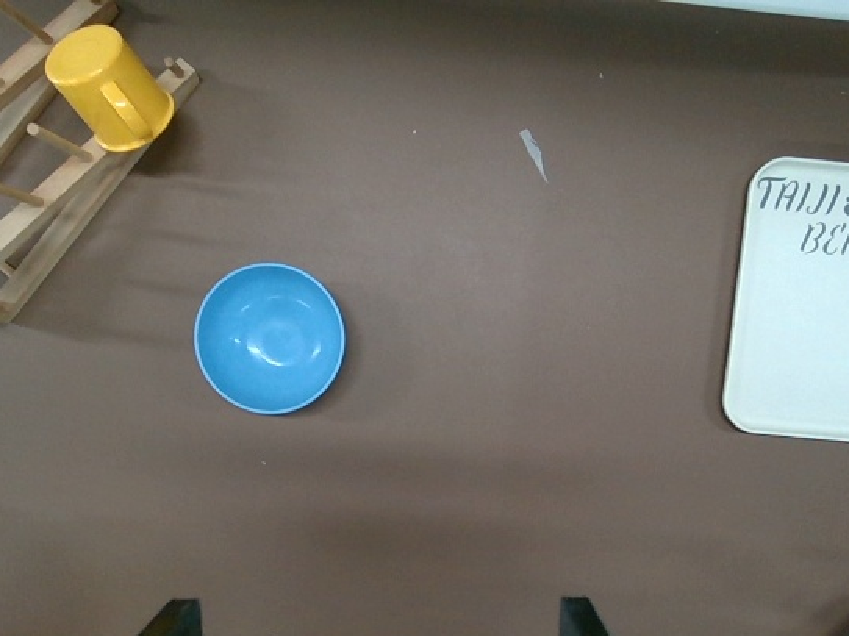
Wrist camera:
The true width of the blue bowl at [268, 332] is 13.4 centimeters.
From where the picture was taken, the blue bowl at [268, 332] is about 57.2 centimeters away.
